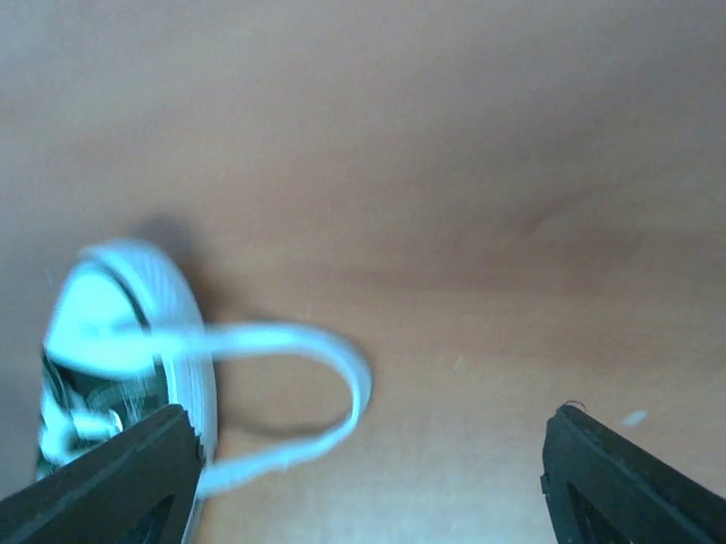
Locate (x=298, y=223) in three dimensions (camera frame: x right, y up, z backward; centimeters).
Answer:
(-2.9, 2.1, -20.1)

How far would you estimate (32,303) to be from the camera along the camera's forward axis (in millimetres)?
282

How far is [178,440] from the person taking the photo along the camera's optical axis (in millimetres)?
84

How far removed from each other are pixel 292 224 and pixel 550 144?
0.111 metres

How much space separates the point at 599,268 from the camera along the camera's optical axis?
0.148 metres

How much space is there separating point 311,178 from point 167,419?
13.8cm

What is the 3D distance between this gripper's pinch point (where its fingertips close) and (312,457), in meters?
0.104

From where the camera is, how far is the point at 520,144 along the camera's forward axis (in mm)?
162

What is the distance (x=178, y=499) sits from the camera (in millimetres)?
85

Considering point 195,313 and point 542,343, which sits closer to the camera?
point 542,343

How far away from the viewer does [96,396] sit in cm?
19.3

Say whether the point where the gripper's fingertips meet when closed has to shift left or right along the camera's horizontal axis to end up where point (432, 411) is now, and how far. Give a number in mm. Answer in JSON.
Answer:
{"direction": "right", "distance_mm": 25}

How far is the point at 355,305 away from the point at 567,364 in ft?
0.270

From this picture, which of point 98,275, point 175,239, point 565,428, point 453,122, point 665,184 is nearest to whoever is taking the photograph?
point 565,428

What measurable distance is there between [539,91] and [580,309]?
8.0 cm

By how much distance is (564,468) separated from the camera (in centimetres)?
8.2

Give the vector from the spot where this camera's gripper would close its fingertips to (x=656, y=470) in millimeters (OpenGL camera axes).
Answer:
(41, 5, 32)

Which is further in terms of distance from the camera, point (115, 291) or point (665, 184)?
point (115, 291)

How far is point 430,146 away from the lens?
0.177m

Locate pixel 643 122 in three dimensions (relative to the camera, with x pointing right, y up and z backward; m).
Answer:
(0.093, 0.049, -0.146)

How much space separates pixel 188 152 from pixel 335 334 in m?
0.130

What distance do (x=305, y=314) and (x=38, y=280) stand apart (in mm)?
204

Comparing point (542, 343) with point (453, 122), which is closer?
point (542, 343)

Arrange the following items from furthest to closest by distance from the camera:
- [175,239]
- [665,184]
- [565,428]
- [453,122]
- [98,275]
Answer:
[175,239] > [98,275] > [453,122] > [665,184] > [565,428]

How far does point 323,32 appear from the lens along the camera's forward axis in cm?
20.5

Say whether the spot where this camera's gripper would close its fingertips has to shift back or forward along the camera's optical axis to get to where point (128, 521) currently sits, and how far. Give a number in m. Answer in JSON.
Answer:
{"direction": "back", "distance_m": 0.027}

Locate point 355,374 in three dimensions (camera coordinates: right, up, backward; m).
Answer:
(-0.003, -0.042, -0.181)
